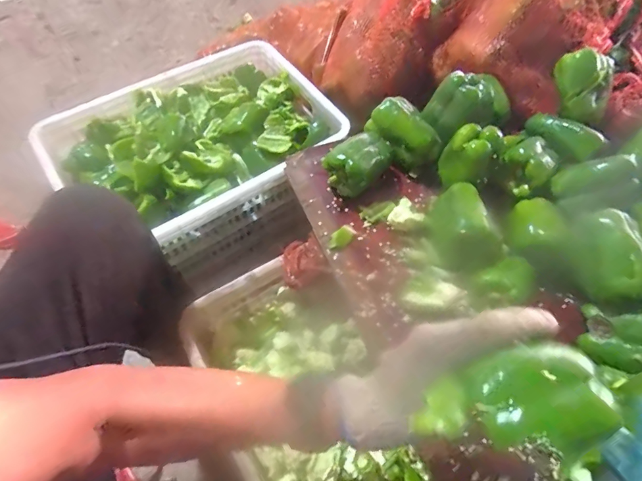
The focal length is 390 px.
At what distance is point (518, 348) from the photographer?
0.264 metres

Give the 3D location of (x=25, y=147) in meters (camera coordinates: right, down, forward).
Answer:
(-0.797, -0.251, 1.064)

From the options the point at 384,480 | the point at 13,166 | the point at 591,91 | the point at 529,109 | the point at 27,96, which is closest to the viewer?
the point at 384,480

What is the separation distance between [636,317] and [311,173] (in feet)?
1.463

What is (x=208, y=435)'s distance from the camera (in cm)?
29.6

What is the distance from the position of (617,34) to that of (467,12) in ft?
0.789

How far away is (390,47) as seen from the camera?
0.727 metres

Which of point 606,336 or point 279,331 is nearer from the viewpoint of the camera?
point 606,336

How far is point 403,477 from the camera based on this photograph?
51.5cm

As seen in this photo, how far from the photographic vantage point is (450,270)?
534 mm

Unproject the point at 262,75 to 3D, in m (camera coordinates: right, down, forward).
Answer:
(-0.133, -0.378, 0.902)

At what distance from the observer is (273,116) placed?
0.765 metres

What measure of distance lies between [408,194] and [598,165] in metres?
0.250

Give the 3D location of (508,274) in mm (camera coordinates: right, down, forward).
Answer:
(237, 44, 498)

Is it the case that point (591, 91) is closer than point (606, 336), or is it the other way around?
point (606, 336)

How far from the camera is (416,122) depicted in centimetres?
58.8

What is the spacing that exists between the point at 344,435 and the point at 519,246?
37.8 centimetres

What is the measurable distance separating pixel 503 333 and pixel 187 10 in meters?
1.662

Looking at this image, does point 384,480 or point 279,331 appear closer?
point 384,480

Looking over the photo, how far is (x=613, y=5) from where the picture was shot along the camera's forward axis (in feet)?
1.958

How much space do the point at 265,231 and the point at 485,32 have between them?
56.2 centimetres

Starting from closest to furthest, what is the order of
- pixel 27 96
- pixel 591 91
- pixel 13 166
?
pixel 591 91 → pixel 13 166 → pixel 27 96

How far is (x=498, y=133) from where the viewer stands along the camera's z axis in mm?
543
